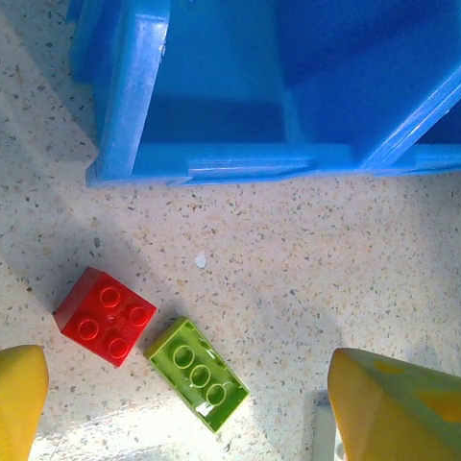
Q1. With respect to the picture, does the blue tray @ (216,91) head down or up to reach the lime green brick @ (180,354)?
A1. down

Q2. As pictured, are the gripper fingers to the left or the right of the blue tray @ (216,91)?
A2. left

